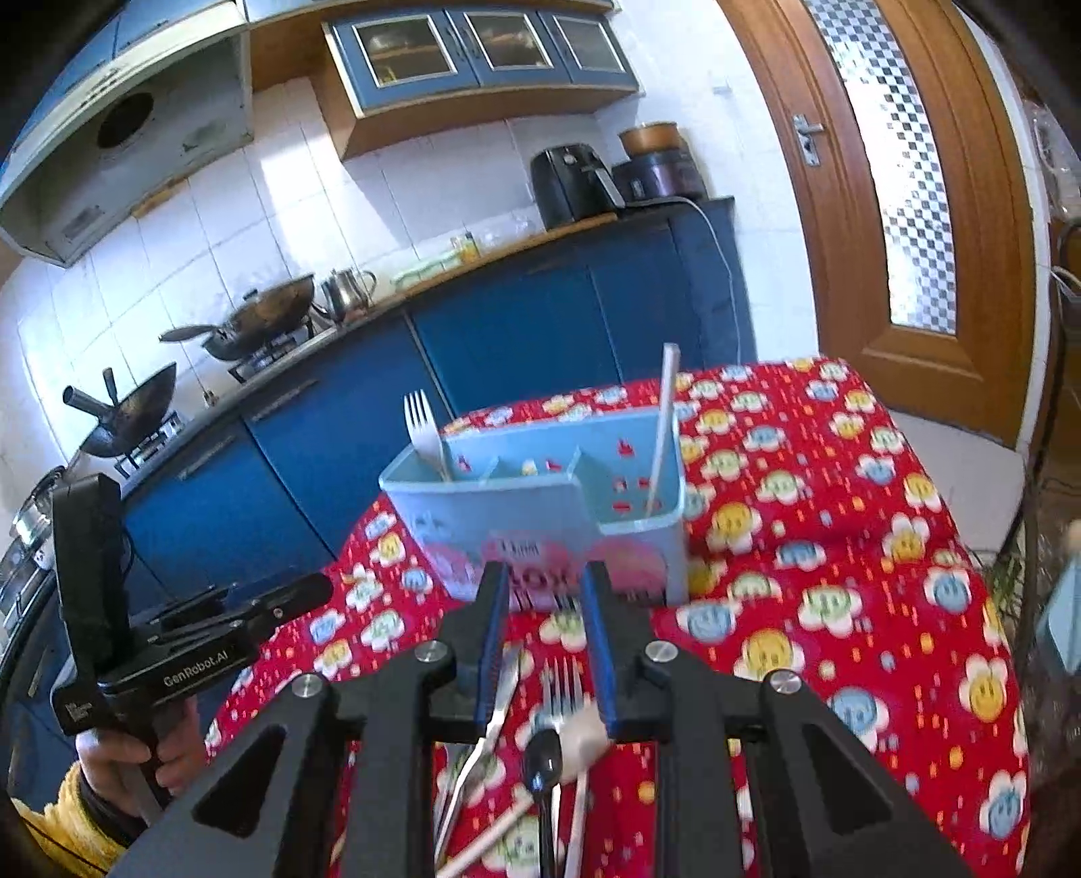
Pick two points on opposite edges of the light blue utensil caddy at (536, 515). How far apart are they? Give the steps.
True size ≈ 12.4 cm
Endpoints: (525, 424), (549, 608)
Size in pixels = √((549 - 525)² + (608 - 424)²) = 186 px
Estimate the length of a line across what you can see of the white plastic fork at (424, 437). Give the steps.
True size ≈ 6.1 cm
Endpoints: (410, 394), (436, 471)
Size in pixels = √((436 - 410)² + (471 - 394)²) = 81 px
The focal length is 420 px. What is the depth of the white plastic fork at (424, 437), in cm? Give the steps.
Distance from the camera = focal length × true size / size in pixels = 420 × 6.1 / 81 = 31.6 cm
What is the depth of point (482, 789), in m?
0.174
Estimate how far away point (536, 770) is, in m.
0.166
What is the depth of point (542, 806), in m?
0.154
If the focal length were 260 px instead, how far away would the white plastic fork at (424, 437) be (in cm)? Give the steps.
Distance from the camera = focal length × true size / size in pixels = 260 × 6.1 / 81 = 19.6 cm
